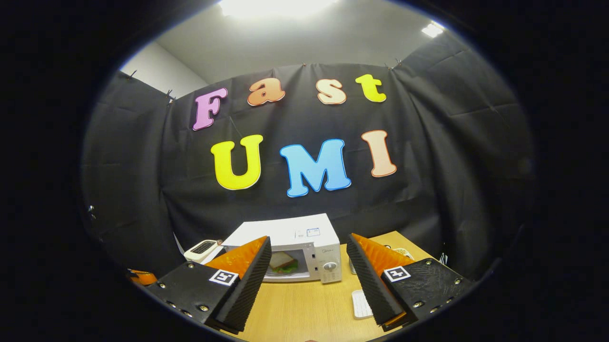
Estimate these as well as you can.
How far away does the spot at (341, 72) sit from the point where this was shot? I'd say 78.4 centimetres.
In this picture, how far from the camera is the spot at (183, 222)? Maybe 64.9 centimetres.
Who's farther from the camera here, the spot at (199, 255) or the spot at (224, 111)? The spot at (224, 111) is more distant.
